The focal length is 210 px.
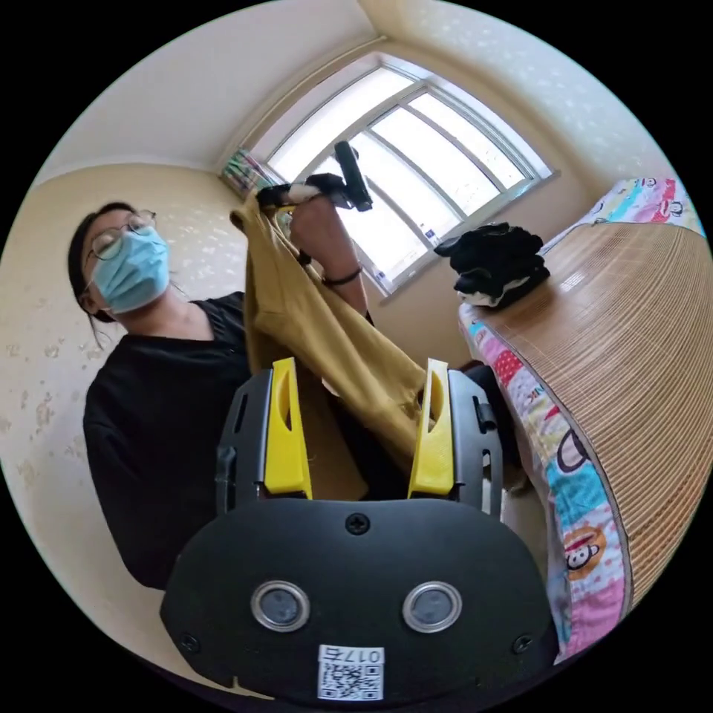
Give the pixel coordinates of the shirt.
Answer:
(327, 334)

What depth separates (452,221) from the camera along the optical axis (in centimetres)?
129.2

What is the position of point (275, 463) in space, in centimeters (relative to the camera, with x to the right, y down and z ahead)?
(-2.7, 3.4, 6.4)

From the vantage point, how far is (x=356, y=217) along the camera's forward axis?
1.53 m

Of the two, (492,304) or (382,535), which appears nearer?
(382,535)

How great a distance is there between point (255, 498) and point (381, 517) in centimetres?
3.9

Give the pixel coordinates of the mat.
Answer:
(639, 349)

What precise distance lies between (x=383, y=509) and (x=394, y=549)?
1.1cm

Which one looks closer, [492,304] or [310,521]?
[310,521]

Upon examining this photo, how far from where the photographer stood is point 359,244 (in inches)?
63.76

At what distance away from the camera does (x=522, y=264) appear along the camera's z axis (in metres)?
0.54

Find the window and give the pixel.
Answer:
(416,163)

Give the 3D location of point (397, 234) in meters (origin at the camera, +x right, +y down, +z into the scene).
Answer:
(0.356, -1.056, 1.478)

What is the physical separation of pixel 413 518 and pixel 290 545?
0.105 ft

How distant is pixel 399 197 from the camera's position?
1.35m

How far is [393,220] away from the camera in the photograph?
1445 mm

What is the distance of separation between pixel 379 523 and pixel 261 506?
3.2 centimetres

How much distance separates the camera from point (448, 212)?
4.174ft

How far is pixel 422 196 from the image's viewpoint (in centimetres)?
128.7

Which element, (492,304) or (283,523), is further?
(492,304)
